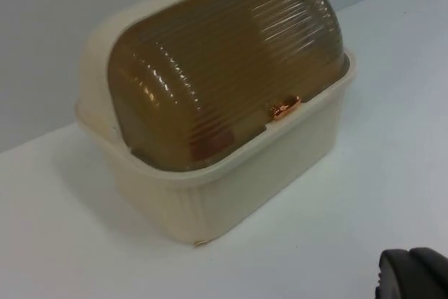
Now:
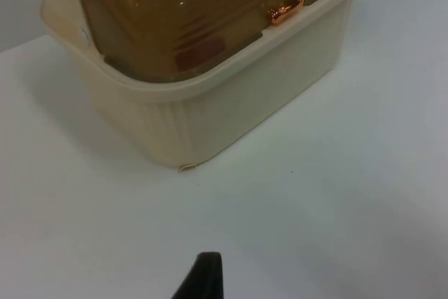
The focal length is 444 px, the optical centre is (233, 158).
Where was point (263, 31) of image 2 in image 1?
[266, 125]
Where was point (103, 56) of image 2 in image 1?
[130, 149]
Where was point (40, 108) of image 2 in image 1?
[68, 190]
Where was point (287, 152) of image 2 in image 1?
[291, 229]
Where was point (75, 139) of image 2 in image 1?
[99, 218]
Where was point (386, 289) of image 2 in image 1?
out of view
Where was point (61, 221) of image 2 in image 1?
[85, 296]
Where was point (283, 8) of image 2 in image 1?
[283, 106]
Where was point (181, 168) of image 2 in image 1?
[195, 244]
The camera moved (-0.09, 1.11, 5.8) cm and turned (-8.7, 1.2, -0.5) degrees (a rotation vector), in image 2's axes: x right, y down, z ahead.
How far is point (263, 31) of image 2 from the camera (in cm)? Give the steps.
In image 1: (266, 125)
Lens distortion: small
With the camera's turn undone = (266, 125) rotated by (8.7, -1.2, 0.5) degrees = (258, 56)
Disparity in y = 56 - 31 = 25 px
Pixels from centre = 56 - 158 = -102 px
Depth = (focal length · move down - pixels from centre · move ahead) / disparity = (444 · 1.11 - (-102) · 5.8) / 25 = (492.84 - (-591.6)) / 25 = 1084.44 / 25 = 43.4 cm
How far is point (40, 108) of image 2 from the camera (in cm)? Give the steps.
In image 1: (68, 190)
Lens distortion: small
With the camera's turn undone = (68, 190) rotated by (8.7, -1.2, 0.5) degrees = (57, 121)
Disparity in x = 57 - 40 = 17 px
Pixels from centre = 57 - 233 = -176 px
Depth = (focal length · move right - pixels from centre · move ahead) / disparity = (444 · (-0.09) - (-176) · 5.8) / 17 = (-39.96 - (-1020.8)) / 17 = 980.84 / 17 = 57.7 cm
